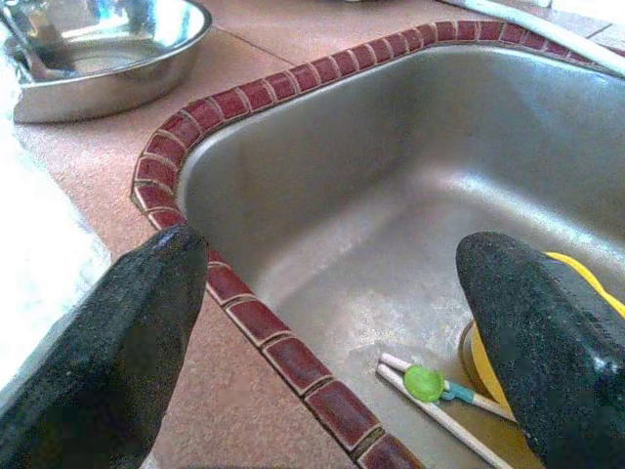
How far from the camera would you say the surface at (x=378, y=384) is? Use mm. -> 277 millimeters.
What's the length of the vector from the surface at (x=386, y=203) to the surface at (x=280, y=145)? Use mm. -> 152 millimeters.
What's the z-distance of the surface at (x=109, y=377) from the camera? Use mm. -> 57 millimeters.
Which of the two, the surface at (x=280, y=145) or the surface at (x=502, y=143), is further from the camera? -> The surface at (x=502, y=143).
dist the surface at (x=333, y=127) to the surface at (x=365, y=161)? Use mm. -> 62 millimeters.
